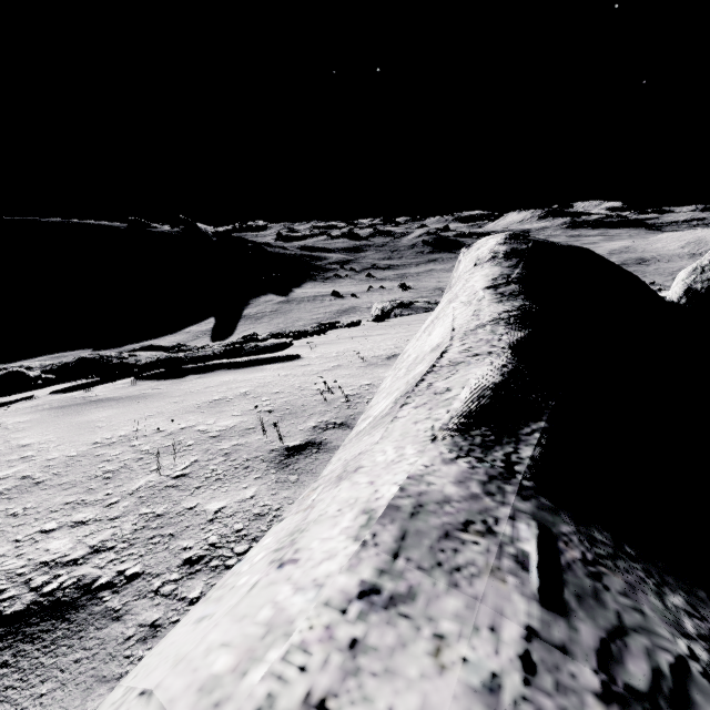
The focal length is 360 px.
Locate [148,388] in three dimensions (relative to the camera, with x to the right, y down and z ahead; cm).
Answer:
(-242, 40, 416)

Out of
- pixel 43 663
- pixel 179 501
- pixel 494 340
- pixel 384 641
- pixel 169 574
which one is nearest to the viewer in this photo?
pixel 384 641

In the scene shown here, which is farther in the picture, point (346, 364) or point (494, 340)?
point (346, 364)

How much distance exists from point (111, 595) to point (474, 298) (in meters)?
3.14

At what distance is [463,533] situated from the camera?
1.12m

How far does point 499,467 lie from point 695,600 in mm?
621

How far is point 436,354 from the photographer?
262 centimetres

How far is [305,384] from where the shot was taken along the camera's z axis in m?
3.66

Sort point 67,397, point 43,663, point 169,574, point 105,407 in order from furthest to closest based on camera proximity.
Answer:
point 67,397
point 105,407
point 169,574
point 43,663

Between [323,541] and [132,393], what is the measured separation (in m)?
3.69

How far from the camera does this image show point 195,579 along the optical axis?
128 cm

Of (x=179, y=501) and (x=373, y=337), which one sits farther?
(x=373, y=337)

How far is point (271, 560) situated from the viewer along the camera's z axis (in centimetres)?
118

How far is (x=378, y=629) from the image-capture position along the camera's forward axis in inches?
33.2

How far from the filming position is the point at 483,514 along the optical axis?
119 cm

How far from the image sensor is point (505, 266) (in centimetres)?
398

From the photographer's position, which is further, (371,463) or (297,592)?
(371,463)

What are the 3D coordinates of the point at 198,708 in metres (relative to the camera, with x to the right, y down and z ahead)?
(-0.32, 0.73, 0.73)

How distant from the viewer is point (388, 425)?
6.19 feet

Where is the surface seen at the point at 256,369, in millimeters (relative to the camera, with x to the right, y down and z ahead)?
(-1313, 200, 4746)

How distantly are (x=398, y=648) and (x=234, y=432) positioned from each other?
1997 mm

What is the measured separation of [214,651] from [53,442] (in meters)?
2.49

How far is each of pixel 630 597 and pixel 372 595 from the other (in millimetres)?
703
